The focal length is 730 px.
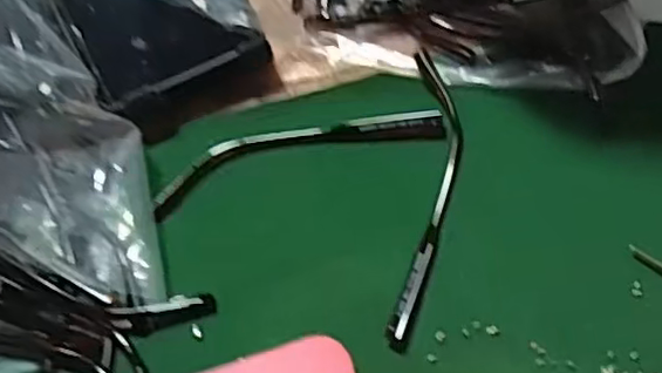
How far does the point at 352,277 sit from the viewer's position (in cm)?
30.4

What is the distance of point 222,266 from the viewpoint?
0.313 meters

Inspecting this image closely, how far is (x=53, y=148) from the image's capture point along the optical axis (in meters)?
0.331

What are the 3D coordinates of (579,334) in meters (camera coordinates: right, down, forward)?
(0.097, 0.058, 0.276)

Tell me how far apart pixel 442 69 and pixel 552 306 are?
11.8 centimetres

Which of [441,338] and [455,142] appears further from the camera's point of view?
[455,142]

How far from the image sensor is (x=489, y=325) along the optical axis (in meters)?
0.284

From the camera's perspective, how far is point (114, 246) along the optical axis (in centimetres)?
32.1

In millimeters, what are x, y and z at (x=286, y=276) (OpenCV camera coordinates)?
(-18, 37, 309)

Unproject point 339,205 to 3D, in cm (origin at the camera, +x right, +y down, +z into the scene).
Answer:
(0.4, 0.8, 31.7)

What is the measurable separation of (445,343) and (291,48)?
0.157 meters

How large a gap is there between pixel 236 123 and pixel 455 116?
102mm

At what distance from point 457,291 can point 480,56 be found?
112mm

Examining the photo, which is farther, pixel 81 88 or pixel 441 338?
pixel 81 88

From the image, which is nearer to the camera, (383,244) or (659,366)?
(659,366)

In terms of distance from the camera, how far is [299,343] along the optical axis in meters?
0.289

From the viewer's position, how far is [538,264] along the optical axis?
29.1 centimetres

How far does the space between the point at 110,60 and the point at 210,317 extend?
12.1cm

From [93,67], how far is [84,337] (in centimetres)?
11.6

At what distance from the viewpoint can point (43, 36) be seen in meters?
0.324

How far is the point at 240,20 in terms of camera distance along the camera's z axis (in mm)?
329
